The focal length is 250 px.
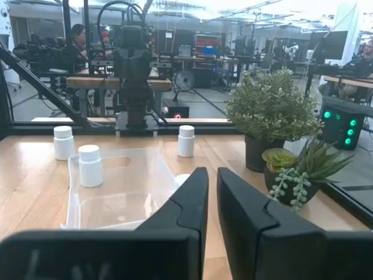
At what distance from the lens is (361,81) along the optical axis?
2.891 metres

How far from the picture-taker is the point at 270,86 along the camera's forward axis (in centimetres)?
48.0

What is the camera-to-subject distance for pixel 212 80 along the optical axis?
174.15 inches

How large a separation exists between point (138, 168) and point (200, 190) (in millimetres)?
377

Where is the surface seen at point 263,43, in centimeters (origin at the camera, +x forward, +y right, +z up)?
(418.4, 127.6, 161.5)

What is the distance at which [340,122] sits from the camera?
345.4 centimetres

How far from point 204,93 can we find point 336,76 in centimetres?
202.0

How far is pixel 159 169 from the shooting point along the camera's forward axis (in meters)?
0.430

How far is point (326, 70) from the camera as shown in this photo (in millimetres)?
3493

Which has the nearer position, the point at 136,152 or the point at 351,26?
the point at 136,152

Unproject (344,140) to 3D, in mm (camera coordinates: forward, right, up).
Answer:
(3507, 2219, -5)

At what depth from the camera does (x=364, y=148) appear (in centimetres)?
355.0

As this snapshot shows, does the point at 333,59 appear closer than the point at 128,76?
No

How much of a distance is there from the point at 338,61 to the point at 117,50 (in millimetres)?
3721

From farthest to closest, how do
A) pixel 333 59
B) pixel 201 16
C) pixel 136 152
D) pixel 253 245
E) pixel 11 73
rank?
pixel 201 16
pixel 333 59
pixel 11 73
pixel 136 152
pixel 253 245

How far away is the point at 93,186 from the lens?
0.460 metres

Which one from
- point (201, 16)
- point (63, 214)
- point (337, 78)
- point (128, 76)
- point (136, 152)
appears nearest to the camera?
point (63, 214)

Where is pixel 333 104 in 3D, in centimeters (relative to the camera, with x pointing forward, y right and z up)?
(344.6, 203.7, 50.1)

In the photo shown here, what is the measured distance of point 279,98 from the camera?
1.555 feet

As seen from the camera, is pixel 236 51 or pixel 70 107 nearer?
pixel 70 107

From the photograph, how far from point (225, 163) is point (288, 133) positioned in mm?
171

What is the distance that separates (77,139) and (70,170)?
0.245 meters

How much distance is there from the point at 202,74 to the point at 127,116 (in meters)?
3.803
